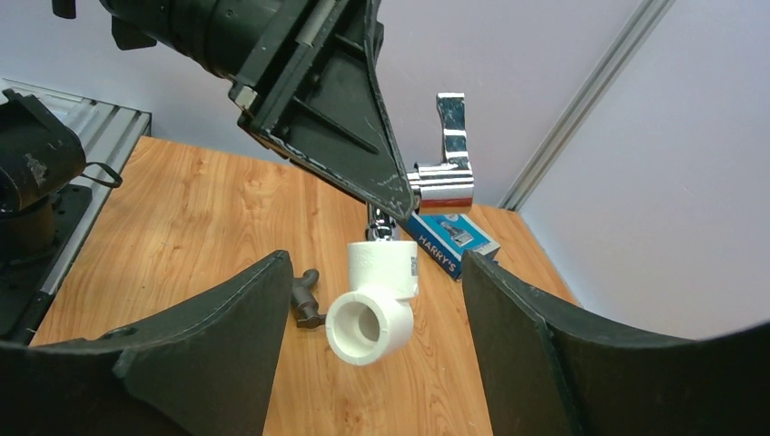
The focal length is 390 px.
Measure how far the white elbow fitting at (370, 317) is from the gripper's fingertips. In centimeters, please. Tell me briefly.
Approximately 5.4 cm.
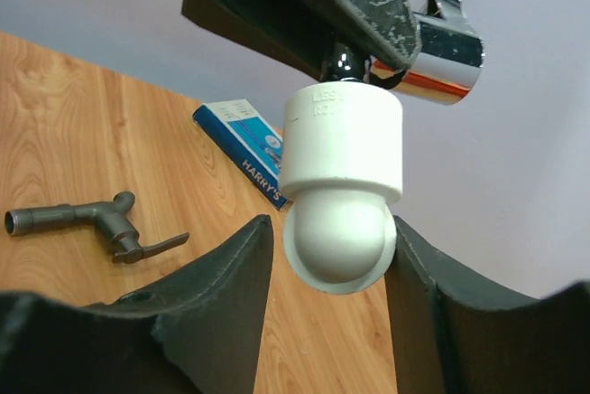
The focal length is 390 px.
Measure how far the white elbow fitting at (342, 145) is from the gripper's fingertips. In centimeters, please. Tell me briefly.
Approximately 5.3 cm.
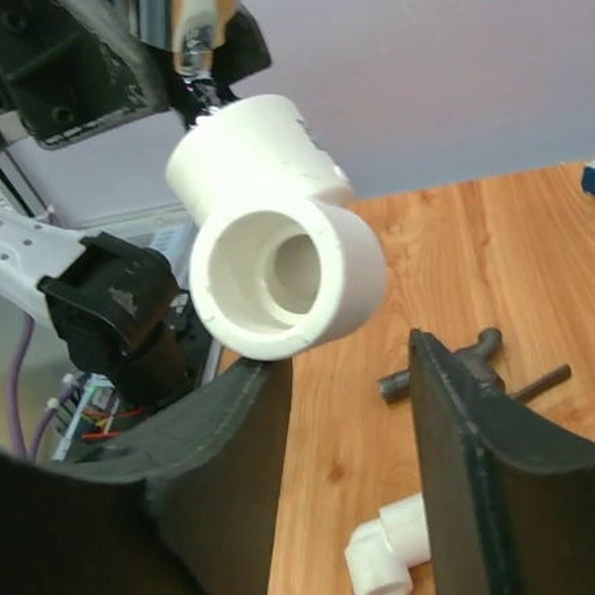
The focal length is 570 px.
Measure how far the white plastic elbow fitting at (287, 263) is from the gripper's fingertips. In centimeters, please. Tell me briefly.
Approximately 3.0 cm.
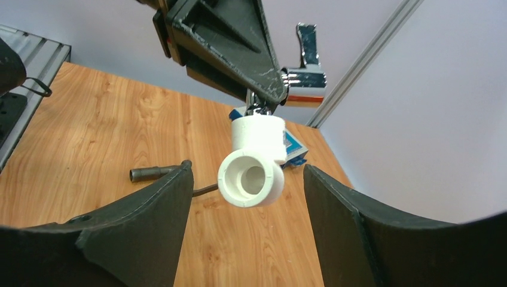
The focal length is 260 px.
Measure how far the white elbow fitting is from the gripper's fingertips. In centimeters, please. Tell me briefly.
Approximately 1.3 cm.
